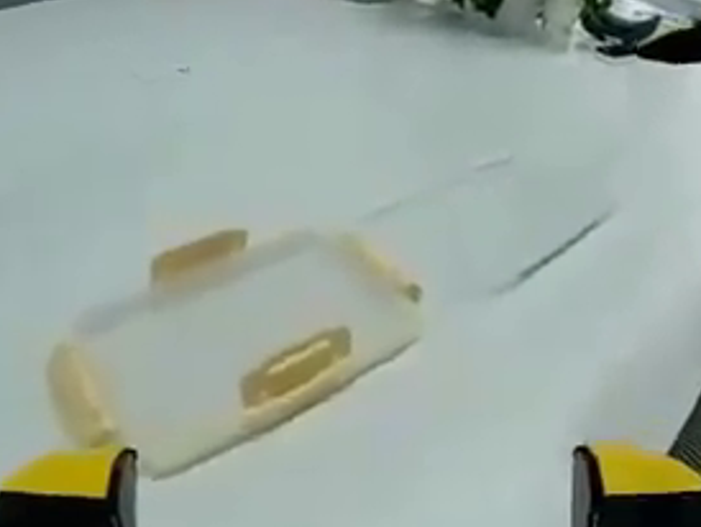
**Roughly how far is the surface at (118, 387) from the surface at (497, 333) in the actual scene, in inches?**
8.0 inches.

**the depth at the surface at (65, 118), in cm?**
46.7 centimetres.

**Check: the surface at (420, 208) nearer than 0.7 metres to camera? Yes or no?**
Yes.

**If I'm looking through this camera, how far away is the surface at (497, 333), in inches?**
11.7 inches.

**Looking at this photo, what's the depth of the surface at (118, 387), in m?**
0.244 metres.

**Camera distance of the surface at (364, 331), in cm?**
29.1 centimetres.

